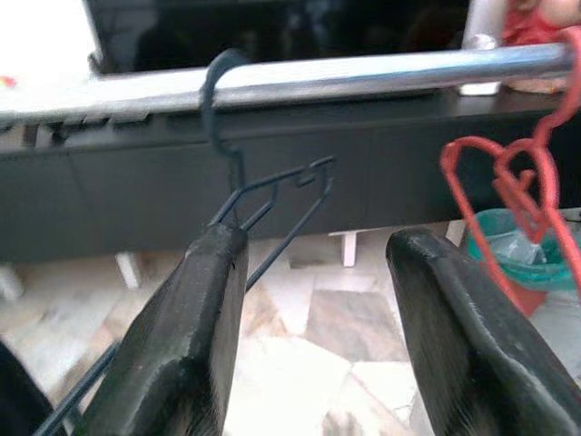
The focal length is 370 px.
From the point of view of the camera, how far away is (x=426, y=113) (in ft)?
2.983

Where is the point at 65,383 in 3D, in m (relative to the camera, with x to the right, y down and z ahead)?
(-0.571, 0.425, 0.929)

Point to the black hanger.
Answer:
[273,196]

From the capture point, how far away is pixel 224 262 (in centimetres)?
7.4

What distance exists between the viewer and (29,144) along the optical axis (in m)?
0.852

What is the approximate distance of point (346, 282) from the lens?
117.5cm

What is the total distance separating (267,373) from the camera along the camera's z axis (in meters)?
0.931

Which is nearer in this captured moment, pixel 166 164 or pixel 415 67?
pixel 415 67

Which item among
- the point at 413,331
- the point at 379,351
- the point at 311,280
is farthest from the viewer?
the point at 311,280

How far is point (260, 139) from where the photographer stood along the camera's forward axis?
33.75 inches

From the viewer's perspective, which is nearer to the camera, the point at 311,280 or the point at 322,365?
the point at 322,365

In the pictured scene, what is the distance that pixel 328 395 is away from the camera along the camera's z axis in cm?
88.3

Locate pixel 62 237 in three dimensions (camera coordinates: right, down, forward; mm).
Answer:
(-592, 56, 948)

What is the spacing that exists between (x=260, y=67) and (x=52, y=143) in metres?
0.847

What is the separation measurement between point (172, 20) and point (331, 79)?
881 mm

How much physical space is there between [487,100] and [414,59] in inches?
36.11

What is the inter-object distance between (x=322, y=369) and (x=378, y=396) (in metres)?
0.147

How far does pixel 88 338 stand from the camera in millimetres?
1027
